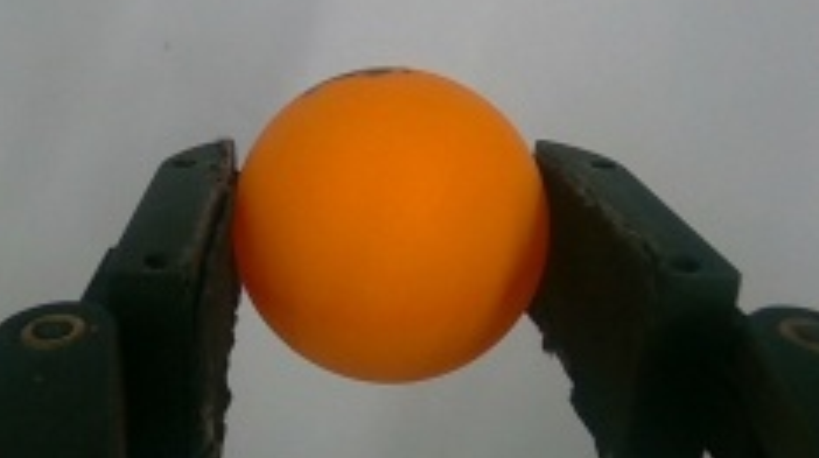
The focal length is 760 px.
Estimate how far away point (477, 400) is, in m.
0.23
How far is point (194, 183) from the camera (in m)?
0.09
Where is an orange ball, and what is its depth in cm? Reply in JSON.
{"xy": [393, 218], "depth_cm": 7.6}
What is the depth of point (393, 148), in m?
0.08
